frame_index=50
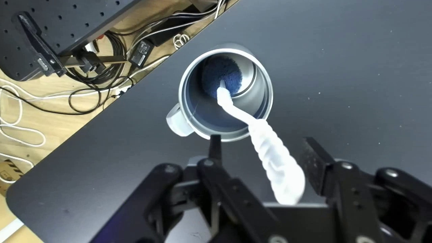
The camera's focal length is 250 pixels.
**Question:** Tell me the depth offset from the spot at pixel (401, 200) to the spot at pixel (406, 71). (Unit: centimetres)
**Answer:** About 31.0 centimetres further away.

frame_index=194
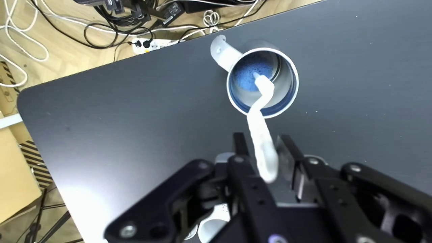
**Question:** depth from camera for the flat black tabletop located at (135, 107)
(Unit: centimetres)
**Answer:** The flat black tabletop located at (135, 107) sits about 57.6 centimetres away.

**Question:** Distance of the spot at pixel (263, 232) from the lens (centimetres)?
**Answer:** About 7.2 centimetres.

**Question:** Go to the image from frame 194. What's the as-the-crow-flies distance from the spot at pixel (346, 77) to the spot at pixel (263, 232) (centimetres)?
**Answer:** Somewhere around 50.5 centimetres.

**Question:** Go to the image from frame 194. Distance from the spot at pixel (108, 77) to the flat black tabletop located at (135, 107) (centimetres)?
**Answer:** Around 8.9 centimetres, point to point.

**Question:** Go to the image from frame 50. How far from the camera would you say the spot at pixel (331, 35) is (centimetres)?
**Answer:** I'd estimate 41.1 centimetres.

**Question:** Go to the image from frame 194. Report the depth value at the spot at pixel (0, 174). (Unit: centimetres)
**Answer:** Depth: 122.3 centimetres.

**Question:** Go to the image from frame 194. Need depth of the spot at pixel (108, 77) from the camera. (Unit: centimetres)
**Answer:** That's 56.1 centimetres.

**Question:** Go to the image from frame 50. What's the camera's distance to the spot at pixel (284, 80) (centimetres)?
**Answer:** About 43.7 centimetres from the camera.

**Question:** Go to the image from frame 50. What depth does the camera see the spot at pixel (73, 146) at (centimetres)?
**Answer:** That's 50.8 centimetres.

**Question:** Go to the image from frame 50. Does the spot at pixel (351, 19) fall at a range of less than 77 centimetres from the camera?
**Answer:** Yes

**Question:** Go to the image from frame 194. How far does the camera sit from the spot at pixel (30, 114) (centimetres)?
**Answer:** About 61.8 centimetres.

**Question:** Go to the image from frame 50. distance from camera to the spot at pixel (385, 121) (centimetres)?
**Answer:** Around 44.6 centimetres.

